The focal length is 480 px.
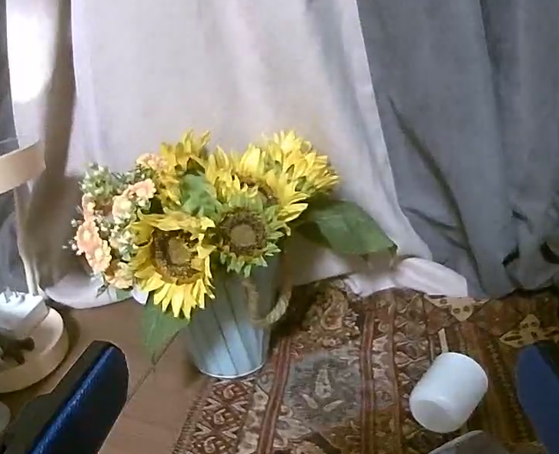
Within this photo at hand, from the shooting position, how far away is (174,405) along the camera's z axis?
497 millimetres

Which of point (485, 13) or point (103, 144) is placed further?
point (103, 144)

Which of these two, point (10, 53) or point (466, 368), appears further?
point (10, 53)

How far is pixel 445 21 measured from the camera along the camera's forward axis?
1.479 feet

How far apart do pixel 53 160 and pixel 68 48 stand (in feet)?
0.533

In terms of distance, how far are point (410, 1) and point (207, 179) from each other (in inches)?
11.29

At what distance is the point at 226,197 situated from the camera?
16.57 inches

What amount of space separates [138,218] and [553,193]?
48.1 centimetres

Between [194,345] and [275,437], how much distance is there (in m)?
0.135

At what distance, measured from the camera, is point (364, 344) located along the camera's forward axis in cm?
58.0

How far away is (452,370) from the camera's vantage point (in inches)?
17.01

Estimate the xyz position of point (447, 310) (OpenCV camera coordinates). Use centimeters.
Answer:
(23.2, 11.7, 62.5)

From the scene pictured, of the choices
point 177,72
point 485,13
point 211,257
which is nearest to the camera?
point 211,257

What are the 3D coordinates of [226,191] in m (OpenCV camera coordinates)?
(-0.047, -0.031, 0.424)

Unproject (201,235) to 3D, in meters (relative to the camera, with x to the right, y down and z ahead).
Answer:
(-0.063, 0.007, 0.379)

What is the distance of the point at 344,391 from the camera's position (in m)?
0.503

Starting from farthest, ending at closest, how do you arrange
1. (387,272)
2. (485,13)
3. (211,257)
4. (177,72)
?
(387,272) > (177,72) > (485,13) > (211,257)

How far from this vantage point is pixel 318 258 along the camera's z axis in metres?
0.619

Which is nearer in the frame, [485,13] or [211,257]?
[211,257]

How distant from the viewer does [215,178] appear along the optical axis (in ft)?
1.439

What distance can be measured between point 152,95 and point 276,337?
0.344 metres

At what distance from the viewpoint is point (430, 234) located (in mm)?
593

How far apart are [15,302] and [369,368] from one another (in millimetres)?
484
